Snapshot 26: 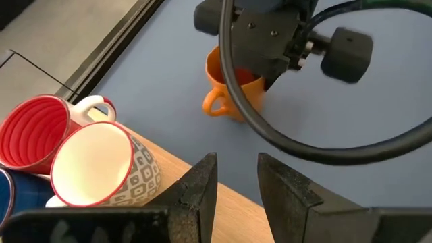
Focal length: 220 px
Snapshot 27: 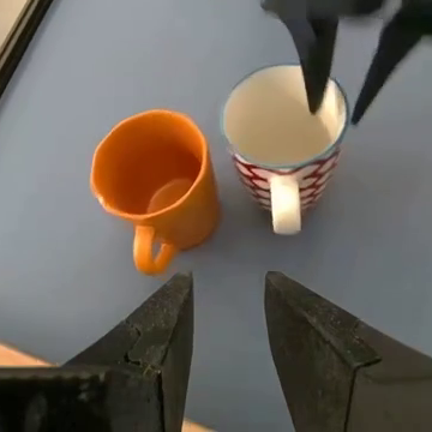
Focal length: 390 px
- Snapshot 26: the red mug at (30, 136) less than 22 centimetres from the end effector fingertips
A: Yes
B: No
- B
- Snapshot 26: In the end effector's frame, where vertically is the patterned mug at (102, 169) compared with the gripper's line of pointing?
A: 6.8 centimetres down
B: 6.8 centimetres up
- A
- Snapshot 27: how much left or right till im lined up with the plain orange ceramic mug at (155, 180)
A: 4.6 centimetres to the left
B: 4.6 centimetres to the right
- A
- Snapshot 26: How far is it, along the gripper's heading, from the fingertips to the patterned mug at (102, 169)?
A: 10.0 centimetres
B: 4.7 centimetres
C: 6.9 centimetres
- A
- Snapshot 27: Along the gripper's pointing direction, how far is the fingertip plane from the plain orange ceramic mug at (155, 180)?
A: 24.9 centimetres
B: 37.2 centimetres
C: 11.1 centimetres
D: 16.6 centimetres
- A
